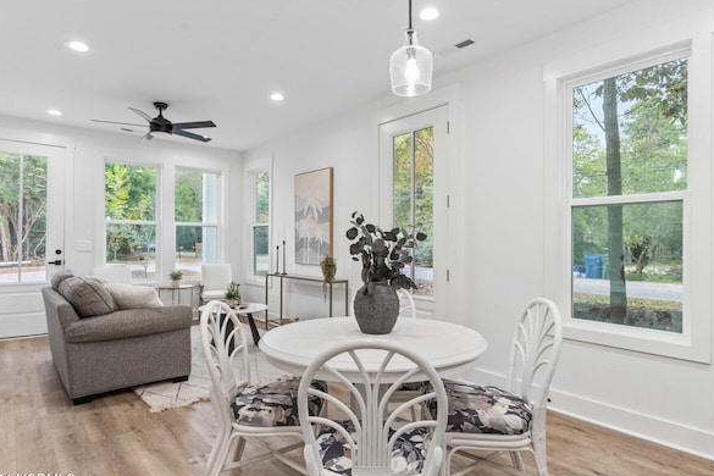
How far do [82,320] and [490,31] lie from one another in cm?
352

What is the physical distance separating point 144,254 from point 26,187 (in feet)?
5.17

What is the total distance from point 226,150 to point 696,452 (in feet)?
21.2

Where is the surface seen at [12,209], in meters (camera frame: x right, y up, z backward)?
(-4.06, 0.34, -5.10)

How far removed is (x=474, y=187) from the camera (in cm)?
349

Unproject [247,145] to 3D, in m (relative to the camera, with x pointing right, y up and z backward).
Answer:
(-1.67, 1.40, -6.57)

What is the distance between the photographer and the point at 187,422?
9.01ft

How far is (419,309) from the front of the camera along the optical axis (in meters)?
3.86

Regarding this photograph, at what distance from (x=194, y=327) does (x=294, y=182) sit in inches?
92.2

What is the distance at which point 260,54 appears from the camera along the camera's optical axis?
3.41 meters

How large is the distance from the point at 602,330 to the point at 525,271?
0.62 m

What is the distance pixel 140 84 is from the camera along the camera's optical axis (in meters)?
4.04

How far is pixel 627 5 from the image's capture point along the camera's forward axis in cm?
264

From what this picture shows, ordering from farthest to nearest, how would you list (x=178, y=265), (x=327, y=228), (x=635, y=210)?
(x=178, y=265) → (x=327, y=228) → (x=635, y=210)

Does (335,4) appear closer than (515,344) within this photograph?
No

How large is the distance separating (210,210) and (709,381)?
6.26 metres

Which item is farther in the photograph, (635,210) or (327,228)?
(327,228)

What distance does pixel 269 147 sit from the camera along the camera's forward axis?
20.6ft

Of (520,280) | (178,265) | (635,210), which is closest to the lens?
(635,210)

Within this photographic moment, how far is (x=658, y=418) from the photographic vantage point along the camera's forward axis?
8.12 ft

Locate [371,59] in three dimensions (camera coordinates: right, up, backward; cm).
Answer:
(12, 143, -348)

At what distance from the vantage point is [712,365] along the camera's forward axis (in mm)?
2289

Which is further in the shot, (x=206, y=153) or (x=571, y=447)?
(x=206, y=153)
